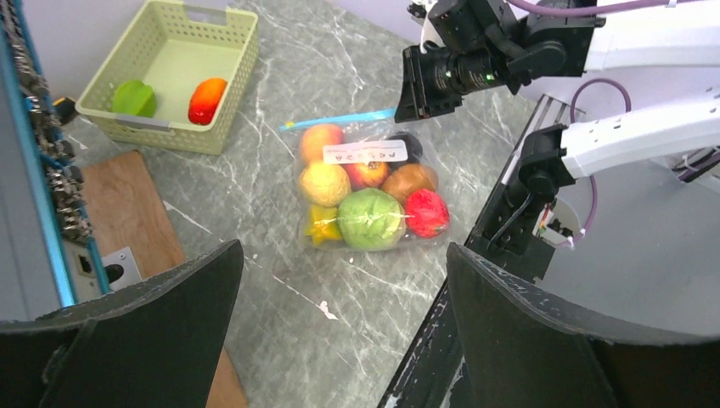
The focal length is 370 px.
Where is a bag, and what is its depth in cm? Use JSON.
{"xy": [366, 161], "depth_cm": 54.7}
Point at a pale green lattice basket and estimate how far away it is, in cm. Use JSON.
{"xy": [173, 51], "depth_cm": 72.8}
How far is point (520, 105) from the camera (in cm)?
75.5
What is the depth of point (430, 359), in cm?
49.2
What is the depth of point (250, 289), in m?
0.517
